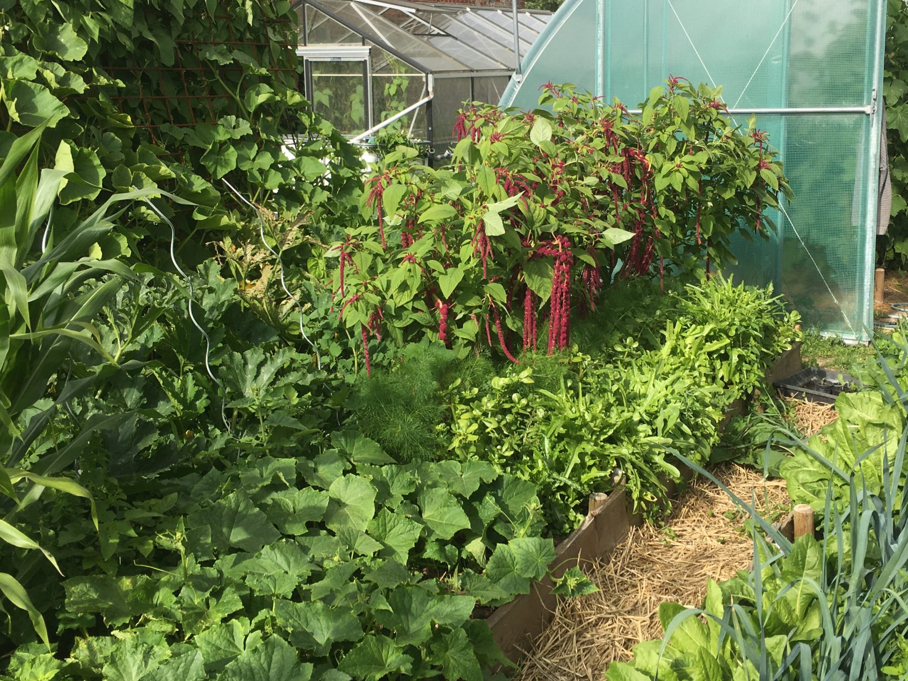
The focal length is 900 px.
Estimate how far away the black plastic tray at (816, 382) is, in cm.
405.9
